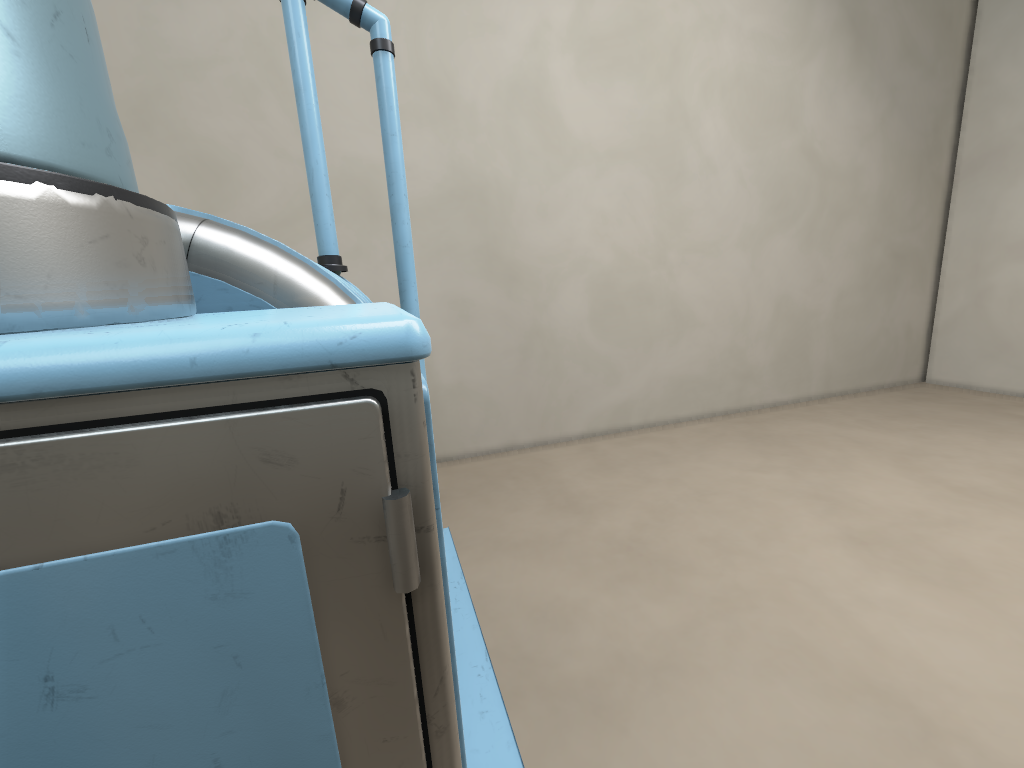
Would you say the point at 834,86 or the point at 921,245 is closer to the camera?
the point at 834,86

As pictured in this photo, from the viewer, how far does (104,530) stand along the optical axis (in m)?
0.111

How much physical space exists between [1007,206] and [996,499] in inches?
65.92

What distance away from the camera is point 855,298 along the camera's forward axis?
2.102 m

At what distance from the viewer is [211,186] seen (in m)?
1.275

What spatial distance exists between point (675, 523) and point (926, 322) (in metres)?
2.210

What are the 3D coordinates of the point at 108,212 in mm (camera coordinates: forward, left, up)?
(160, 149, 63)

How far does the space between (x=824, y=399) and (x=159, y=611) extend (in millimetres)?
2605

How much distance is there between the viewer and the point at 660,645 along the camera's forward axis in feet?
2.452

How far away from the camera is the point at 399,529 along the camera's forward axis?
5.17 inches

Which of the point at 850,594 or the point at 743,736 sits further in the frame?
the point at 850,594

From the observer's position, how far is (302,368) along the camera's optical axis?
0.387ft

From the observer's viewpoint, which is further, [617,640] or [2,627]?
[617,640]

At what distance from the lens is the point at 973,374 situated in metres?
2.139

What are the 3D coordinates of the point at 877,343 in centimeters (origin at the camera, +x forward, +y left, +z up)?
(220.1, -185.4, 20.5)

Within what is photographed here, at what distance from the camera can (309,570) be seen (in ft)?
0.423

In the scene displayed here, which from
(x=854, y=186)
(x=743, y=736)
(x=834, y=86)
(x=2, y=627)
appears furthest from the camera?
(x=854, y=186)

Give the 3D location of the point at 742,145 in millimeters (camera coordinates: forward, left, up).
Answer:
(1769, -940, 972)

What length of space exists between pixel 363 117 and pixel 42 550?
1564mm

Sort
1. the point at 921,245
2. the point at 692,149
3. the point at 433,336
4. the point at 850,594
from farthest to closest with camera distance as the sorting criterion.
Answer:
the point at 921,245 → the point at 692,149 → the point at 433,336 → the point at 850,594

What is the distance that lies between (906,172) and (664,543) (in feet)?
7.474

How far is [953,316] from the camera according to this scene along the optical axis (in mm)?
2187

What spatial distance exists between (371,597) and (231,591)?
3.9 cm
